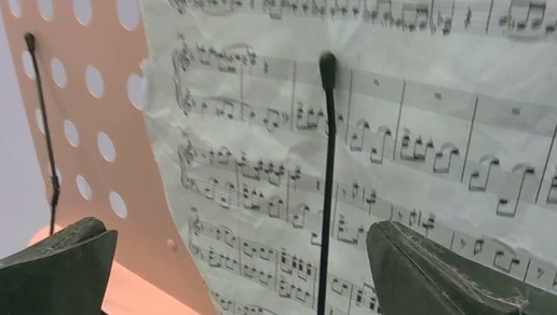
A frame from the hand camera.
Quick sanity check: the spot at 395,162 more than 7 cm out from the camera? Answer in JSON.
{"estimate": true}
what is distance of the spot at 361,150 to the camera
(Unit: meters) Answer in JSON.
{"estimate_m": 0.170}
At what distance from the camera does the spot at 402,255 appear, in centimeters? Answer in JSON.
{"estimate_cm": 12.0}
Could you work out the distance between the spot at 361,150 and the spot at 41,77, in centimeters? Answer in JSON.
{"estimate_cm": 25.1}
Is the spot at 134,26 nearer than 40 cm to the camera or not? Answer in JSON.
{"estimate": true}
